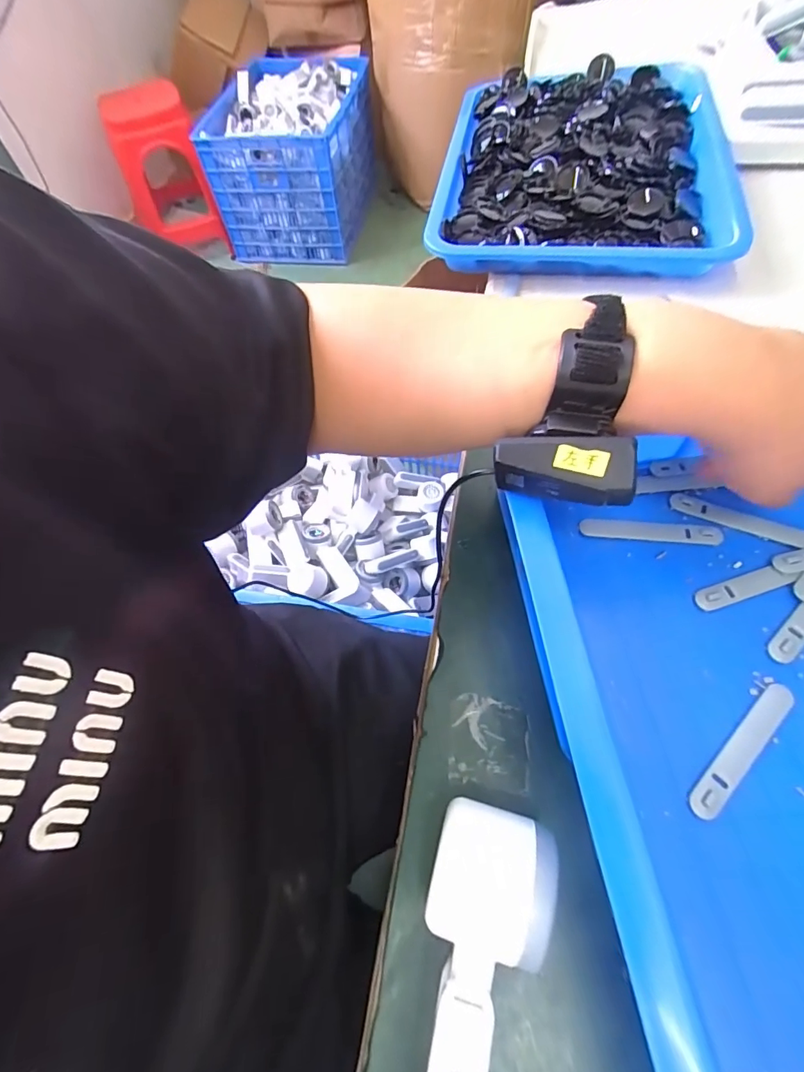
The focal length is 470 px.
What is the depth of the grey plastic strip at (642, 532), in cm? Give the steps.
Endpoints: (578, 527), (723, 537)
Physical span ≈ 10.5 cm
Span in pixels = √((723 - 578)² + (537 - 527)²) = 145 px
Depth = focal length · physical span / span in pixels = 470 · 10.5 / 145 = 34.0 cm
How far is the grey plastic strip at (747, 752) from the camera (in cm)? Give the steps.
Endpoints: (786, 687), (695, 816)
Physical span ≈ 9.0 cm
Span in pixels = √((786 - 695)² + (816 - 687)²) = 158 px
Depth = focal length · physical span / span in pixels = 470 · 9.0 / 158 = 26.8 cm
